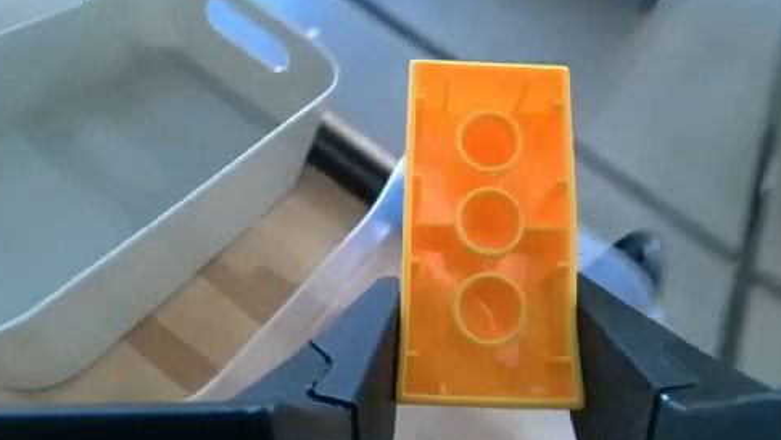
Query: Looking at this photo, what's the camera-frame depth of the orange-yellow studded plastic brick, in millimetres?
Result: 89
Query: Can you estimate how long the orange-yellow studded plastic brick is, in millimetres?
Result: 64
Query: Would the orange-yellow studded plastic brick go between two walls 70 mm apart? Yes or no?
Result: Yes
